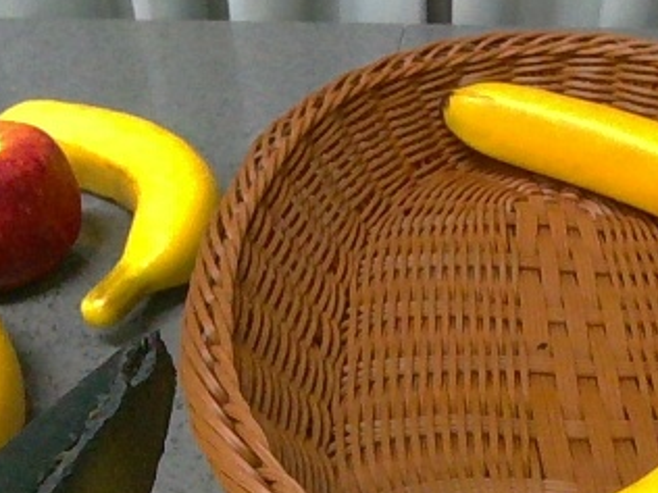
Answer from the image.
Along the camera's viewing axis, the point at [250, 417] is 22 cm out.
Going straight from the point at [290, 437] to the point at [363, 390] covers 5 cm.
The camera's distance to the point at [290, 437] comes out to 27 cm.
Straight-line distance, the point at [40, 144] to the point at [327, 130]: 13 cm.
From the look of it, the point at [363, 390] is 30 cm from the camera.
